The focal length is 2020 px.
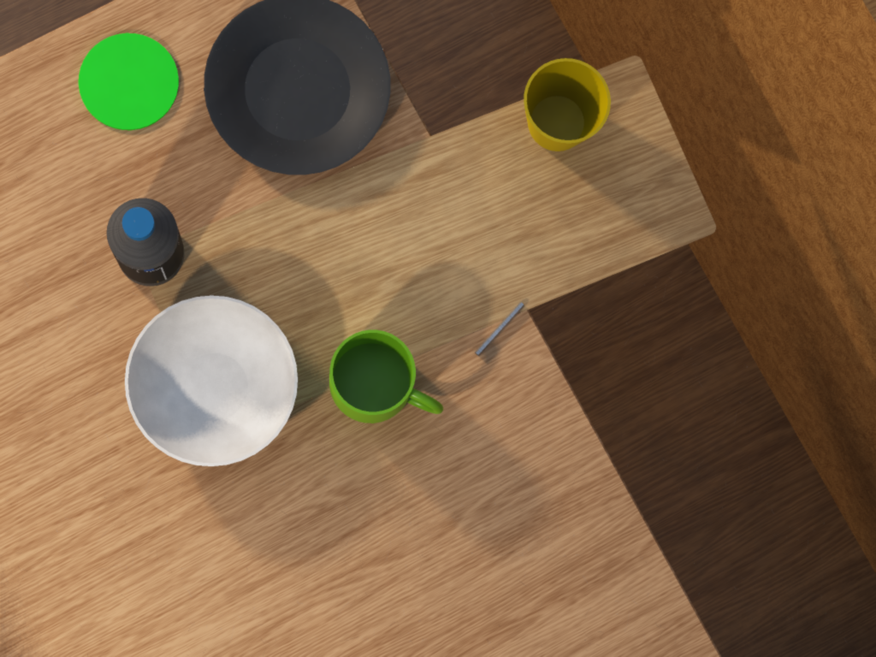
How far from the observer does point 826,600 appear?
272.4cm

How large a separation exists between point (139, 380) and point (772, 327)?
3.114ft

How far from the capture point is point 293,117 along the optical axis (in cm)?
209.2

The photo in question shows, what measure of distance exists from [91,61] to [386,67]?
1.001ft

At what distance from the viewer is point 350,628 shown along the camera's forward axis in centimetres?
201.8

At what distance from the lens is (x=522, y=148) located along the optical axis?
2.105m

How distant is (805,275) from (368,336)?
62.9 cm

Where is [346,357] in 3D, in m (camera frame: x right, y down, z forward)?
(-0.094, 0.029, 2.056)

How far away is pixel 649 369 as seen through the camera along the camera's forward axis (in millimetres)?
2759

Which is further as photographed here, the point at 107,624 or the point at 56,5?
the point at 56,5

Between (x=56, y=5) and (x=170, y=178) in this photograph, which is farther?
(x=56, y=5)

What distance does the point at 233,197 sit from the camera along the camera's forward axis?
6.821 ft

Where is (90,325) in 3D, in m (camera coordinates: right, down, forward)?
(-0.354, -0.003, 2.049)

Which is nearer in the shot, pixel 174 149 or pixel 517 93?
pixel 174 149

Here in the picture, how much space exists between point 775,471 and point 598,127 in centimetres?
87.8

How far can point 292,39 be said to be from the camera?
2105 mm

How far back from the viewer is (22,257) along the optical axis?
6.746 ft
